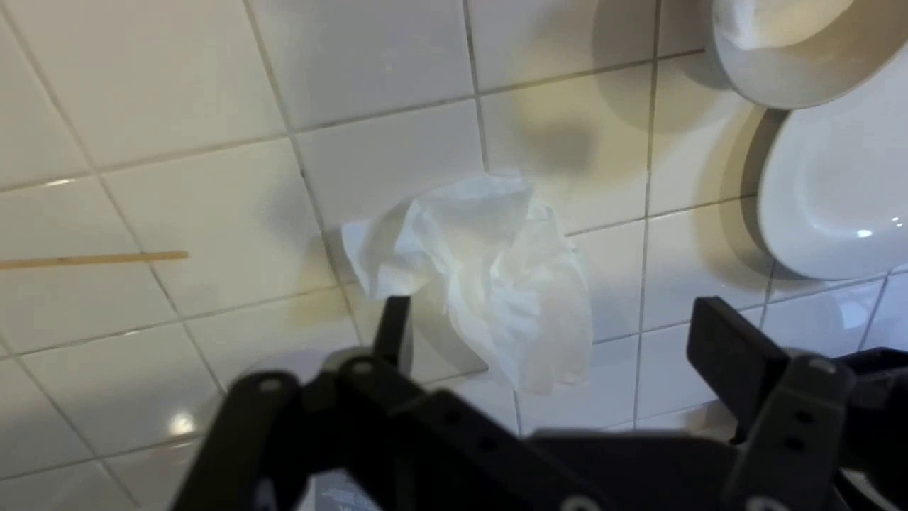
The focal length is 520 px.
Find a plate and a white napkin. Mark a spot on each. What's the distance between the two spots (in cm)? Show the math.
Plate: pixel (843, 192), depth ≈ 38.2 cm
White napkin: pixel (489, 276), depth ≈ 34.9 cm
Gap in the image plane ≈ 26.9 cm
Depth gap = 38.2 − 34.9 = 3.3 cm
Total distance = √(gap in the image plane² + depth gap²) = √(26.9² + 3.3²) = 27.1 cm
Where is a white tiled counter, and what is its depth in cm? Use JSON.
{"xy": [178, 93], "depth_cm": 28.1}
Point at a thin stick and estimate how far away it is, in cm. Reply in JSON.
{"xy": [99, 260], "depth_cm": 32.5}
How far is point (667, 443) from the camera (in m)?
0.094
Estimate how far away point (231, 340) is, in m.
0.374
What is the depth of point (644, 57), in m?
0.312
